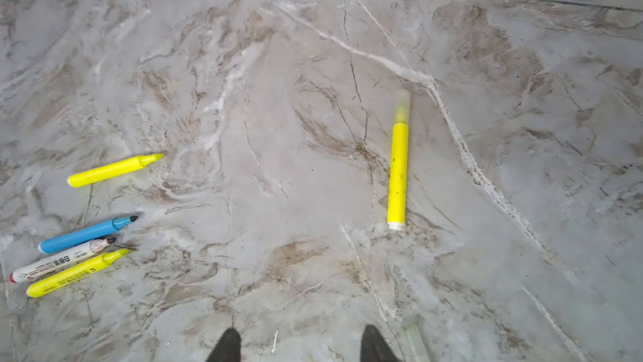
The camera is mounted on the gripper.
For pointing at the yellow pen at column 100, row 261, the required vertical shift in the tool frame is down.
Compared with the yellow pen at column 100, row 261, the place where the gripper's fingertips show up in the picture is lower.
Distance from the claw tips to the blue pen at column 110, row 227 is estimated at 0.327 meters.
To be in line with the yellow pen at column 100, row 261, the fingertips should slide 0.213 meters left.
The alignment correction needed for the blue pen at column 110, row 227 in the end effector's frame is 0.208 meters left and 0.124 meters down.
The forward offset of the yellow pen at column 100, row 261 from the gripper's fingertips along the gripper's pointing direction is 0.196 meters.
